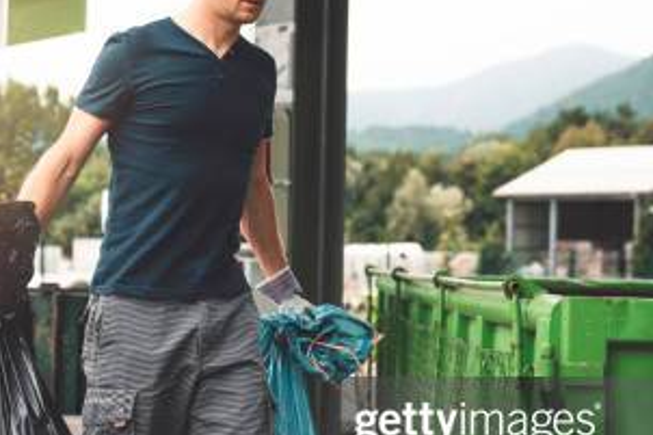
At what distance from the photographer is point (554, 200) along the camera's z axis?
62.7m

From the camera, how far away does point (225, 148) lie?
317 cm

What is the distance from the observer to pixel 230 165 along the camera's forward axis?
3.18 meters

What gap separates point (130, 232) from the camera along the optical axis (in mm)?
3154

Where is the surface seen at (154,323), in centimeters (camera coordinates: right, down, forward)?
(-41, 25, 312)

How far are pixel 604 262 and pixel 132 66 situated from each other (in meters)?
62.7

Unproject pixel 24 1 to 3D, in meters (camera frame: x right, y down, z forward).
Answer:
(-2.17, -1.56, 9.58)

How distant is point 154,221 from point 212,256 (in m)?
0.16

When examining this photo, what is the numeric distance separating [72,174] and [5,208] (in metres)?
0.24

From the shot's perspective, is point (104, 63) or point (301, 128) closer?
point (104, 63)

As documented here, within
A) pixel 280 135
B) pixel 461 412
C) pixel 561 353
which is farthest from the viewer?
pixel 280 135

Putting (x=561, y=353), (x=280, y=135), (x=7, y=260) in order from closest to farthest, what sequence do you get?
(x=7, y=260)
(x=561, y=353)
(x=280, y=135)

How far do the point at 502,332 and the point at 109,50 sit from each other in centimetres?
169

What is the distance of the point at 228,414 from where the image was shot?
10.2 feet

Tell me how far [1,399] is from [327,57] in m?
4.84

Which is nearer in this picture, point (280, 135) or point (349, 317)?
point (349, 317)

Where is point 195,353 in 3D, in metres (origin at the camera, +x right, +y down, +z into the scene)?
(-0.31, 0.32, 3.12)

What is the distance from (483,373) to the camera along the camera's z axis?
14.6ft

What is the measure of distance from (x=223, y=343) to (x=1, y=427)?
56cm

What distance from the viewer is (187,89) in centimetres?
311

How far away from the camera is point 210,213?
10.4 ft

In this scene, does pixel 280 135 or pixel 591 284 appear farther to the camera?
pixel 280 135

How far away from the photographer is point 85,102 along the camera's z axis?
3.09m
